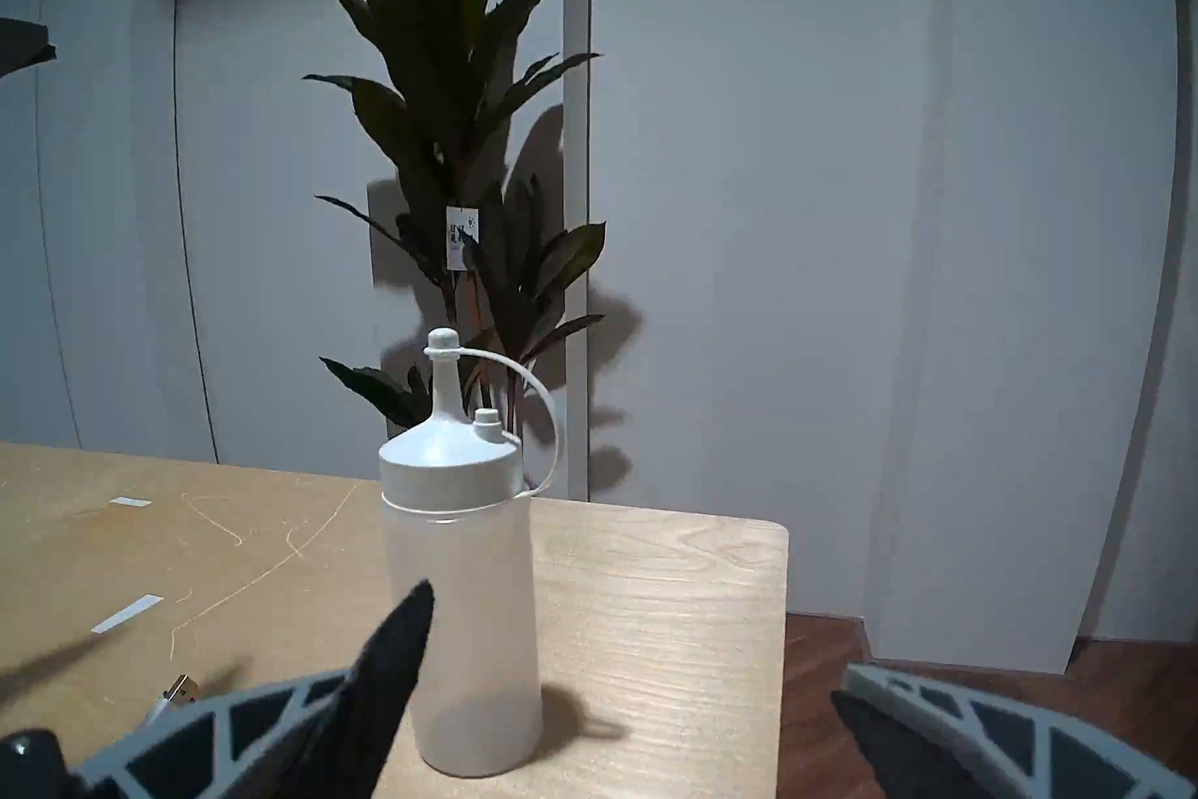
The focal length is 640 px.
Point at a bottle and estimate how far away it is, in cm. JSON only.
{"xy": [455, 498], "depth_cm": 19.5}
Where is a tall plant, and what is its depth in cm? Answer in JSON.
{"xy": [449, 47], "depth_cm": 107.8}
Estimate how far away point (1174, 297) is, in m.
1.34
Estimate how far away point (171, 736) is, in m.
0.07
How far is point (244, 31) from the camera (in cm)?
153.8
